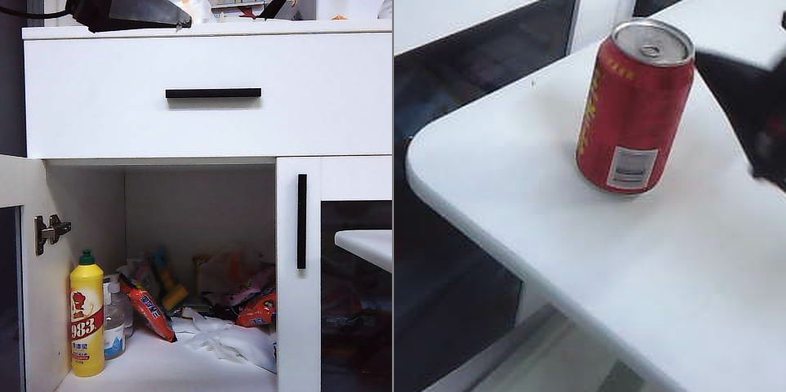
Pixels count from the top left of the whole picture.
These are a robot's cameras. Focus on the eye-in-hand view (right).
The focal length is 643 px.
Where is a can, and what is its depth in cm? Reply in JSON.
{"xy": [635, 107], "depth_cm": 40.1}
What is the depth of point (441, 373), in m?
0.806
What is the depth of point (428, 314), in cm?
71.8
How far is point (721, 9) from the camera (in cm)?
71.6
